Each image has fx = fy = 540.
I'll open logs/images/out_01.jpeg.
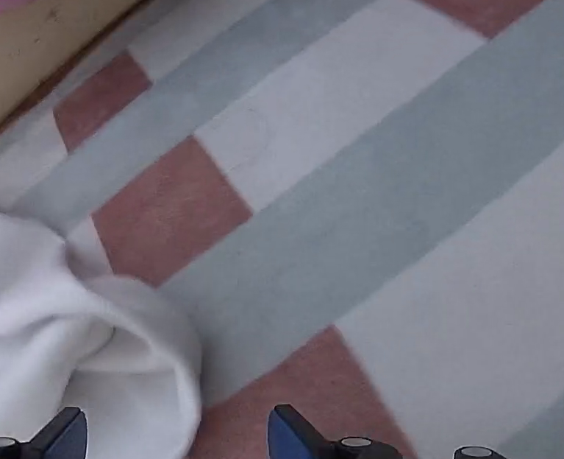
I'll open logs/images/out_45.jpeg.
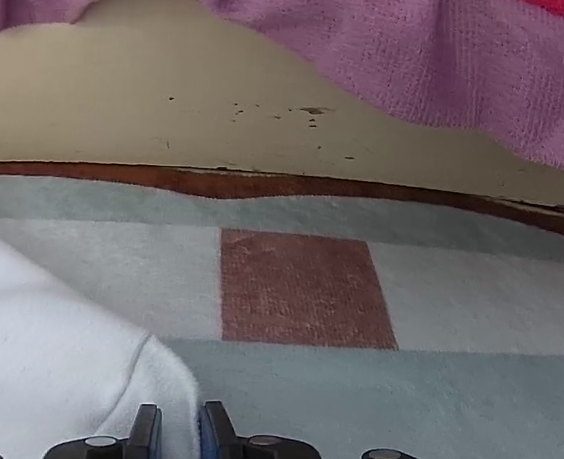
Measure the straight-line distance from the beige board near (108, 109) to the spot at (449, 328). Straight line: 7.3 inches.
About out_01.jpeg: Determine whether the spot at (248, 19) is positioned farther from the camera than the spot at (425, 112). yes
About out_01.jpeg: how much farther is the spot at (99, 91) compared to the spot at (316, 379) The gap is 6.4 inches.
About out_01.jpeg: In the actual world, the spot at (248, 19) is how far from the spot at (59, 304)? I'd say 8.2 inches.
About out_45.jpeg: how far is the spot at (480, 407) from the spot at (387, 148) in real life Around 5.7 inches.
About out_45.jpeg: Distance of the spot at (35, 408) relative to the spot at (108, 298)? 2.7 inches or so.
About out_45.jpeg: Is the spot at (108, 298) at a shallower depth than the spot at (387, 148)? yes
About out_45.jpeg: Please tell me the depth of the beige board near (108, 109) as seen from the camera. Depth: 10.0 inches.
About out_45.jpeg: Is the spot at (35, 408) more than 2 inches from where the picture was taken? yes
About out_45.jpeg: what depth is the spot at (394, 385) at Depth: 7.7 inches.
